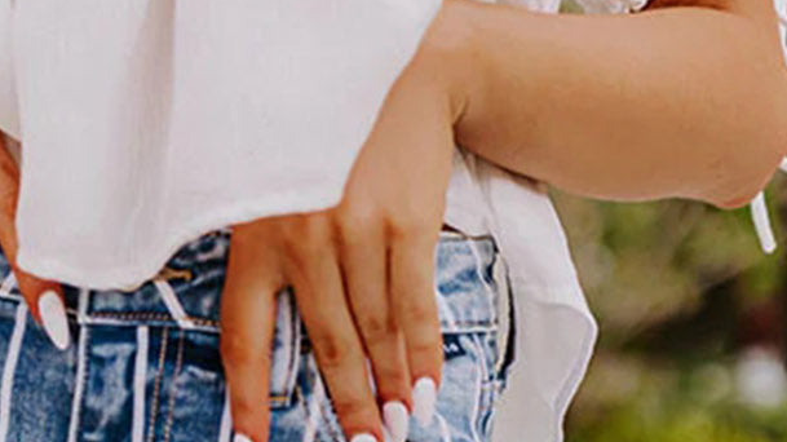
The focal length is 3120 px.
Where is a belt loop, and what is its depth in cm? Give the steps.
Position in the image: (507, 315)
Endpoints: (496, 246), (507, 375)
Apparent size = √((507 - 496)² + (375 - 246)²) = 129 px
Real size ≈ 5.3 cm
Distance = focal length · real size / apparent size = 3120 · 5.3 / 129 = 128.2 cm
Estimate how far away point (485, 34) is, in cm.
119.1
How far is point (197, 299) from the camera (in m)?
1.192
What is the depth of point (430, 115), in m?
1.177
